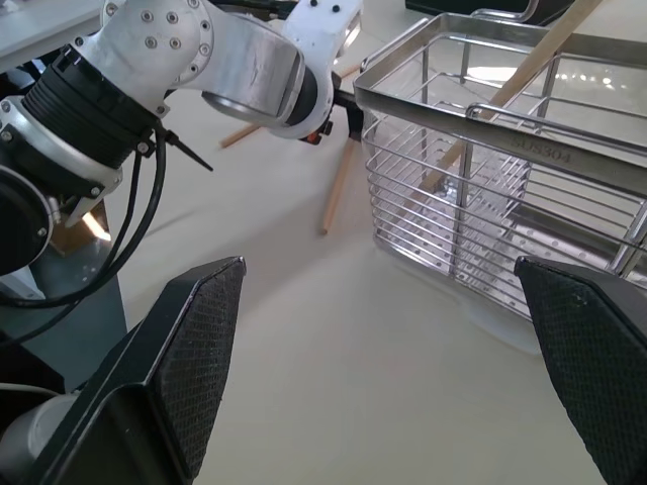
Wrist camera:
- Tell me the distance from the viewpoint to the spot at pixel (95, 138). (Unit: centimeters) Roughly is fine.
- 22cm.
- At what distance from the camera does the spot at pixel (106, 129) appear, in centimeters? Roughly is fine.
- 22cm.
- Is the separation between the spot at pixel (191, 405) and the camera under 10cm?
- Yep.
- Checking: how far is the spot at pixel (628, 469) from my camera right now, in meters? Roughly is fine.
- 0.06m.
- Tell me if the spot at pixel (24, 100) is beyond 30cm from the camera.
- Nope.
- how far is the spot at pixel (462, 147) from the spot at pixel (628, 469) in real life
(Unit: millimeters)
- 156mm.
